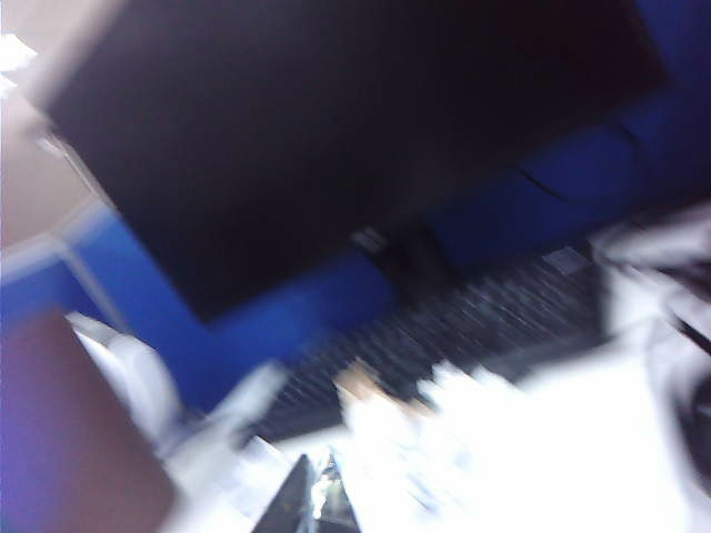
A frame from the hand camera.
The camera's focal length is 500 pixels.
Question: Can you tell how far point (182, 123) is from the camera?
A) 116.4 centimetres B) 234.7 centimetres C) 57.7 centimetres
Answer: C

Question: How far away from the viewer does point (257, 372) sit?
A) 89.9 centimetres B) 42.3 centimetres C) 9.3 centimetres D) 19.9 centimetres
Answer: A

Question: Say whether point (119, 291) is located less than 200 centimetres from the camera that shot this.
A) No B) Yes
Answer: B

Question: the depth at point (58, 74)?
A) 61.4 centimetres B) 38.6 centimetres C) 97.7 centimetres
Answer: A

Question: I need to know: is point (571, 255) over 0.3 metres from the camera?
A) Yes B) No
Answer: A

